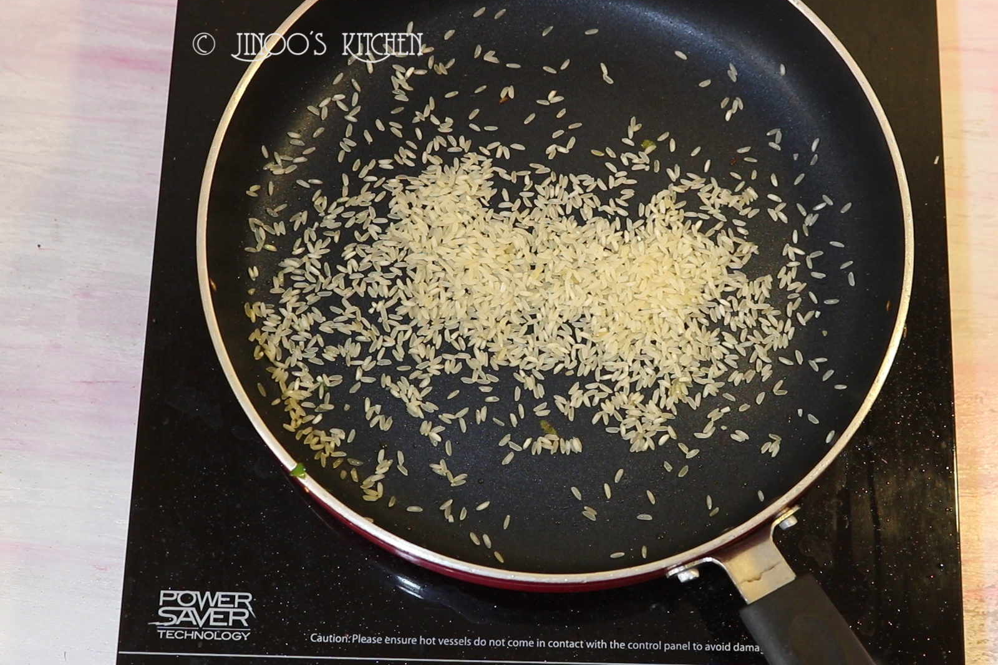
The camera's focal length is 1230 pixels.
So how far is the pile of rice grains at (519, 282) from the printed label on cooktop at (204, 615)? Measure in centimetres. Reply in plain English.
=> The direct distance between the pile of rice grains at (519, 282) and the printed label on cooktop at (204, 615) works out to 16.0 cm.
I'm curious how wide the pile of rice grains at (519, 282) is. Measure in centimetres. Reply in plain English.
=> To fit around the pile of rice grains at (519, 282), the fingers should spread 19.8 cm.
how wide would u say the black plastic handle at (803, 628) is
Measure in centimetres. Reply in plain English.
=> Width-wise, the black plastic handle at (803, 628) comes in at 2.7 cm.
